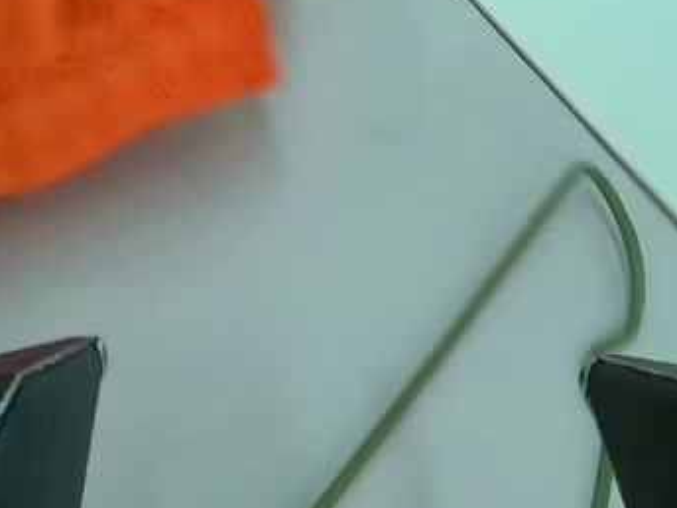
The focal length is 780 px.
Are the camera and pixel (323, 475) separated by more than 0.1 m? Yes
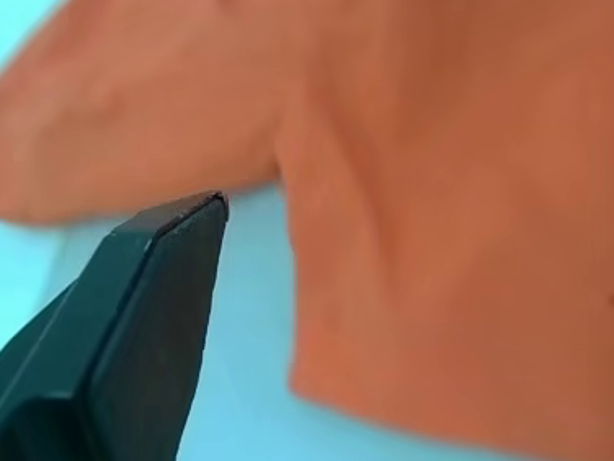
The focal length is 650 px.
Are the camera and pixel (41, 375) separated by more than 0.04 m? Yes
